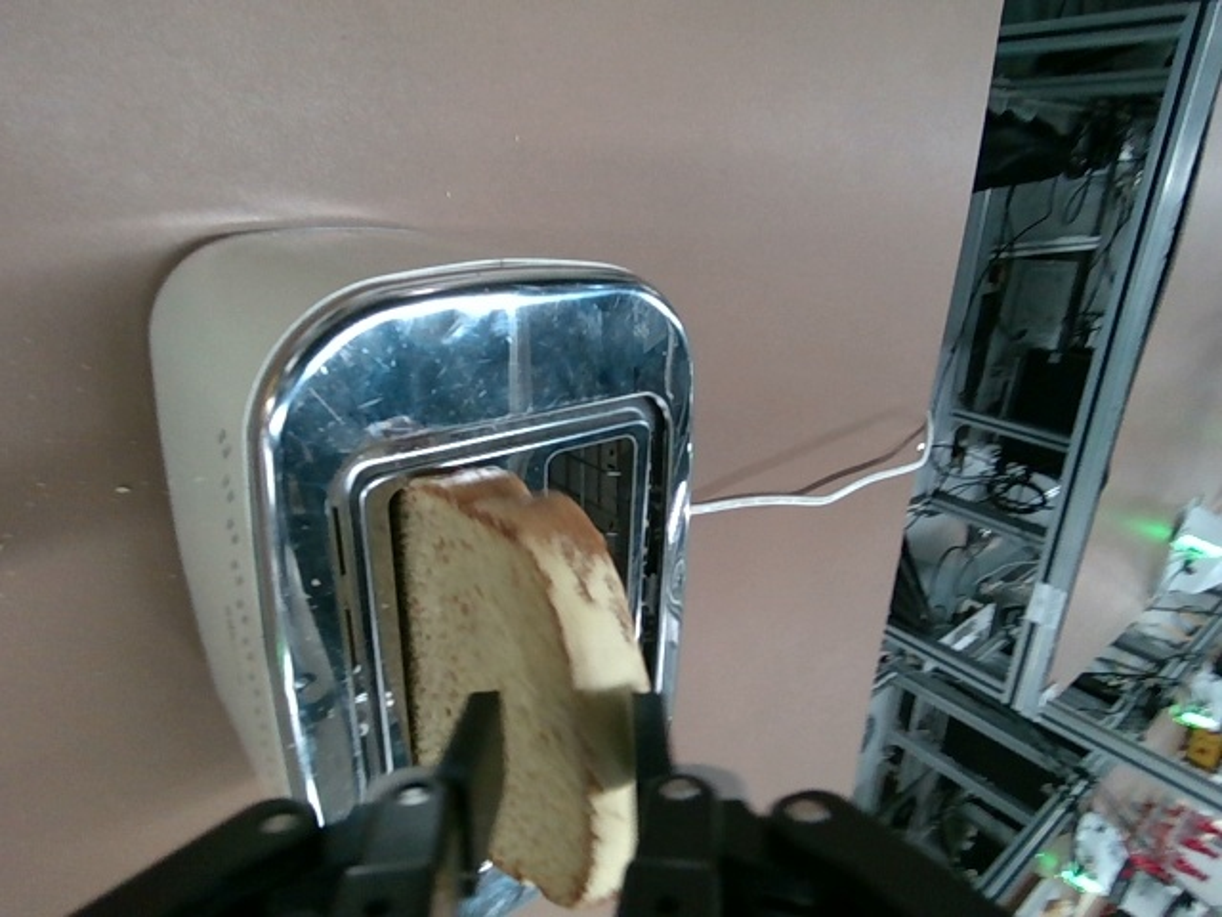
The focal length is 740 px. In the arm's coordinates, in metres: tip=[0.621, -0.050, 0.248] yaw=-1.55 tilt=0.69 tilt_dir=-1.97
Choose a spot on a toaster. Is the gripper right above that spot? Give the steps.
Toaster: at (210, 478)
Going straight down, the gripper lands at: (560, 724)
Gap right in the picture ≈ -0.044 m
Gap up in the picture ≈ 0.036 m
Picture right, in the arm's axes = (cos(yaw), sin(yaw)) = (cos(-1.55), sin(-1.55)) = (0.021, -1.000)
Picture up, in the arm's axes = (-sin(yaw), cos(yaw)) = (1.000, 0.021)
Move = gap right × picture right + gap up × picture up = -0.044 × (0.021, -1.000) + 0.036 × (1.000, 0.021) = (0.035, 0.045) m
New position = tip + move = (0.621, -0.050) + (0.035, 0.045) = (0.656, -0.005) m
Distance to move = √(0.035² + 0.045²) = 0.057 m
Lined up (within 0.02 m)? 0.057 ≥ 0.02, so no
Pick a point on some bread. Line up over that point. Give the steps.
Bread: at (506, 631)
Going straight down, the gripper lands at: (560, 724)
Gap right in the picture ≈ 0.000 m
Gap up in the picture ≈ 0.012 m
Picture right, in the arm's axes = (cos(yaw), sin(yaw)) = (cos(-1.55), sin(-1.55)) = (0.021, -1.000)
Picture up, in the arm's axes = (-sin(yaw), cos(yaw)) = (1.000, 0.021)
Move = gap right × picture right + gap up × picture up = 0.000 × (0.021, -1.000) + 0.012 × (1.000, 0.021) = (0.012, 0.000) m
New position = tip + move = (0.621, -0.050) + (0.012, 0.000) = (0.633, -0.050) m
Distance to move = √(0.012² + 0.000²) = 0.012 m
Lined up already (within 0.02 m)? 0.012 < 0.02, so yes
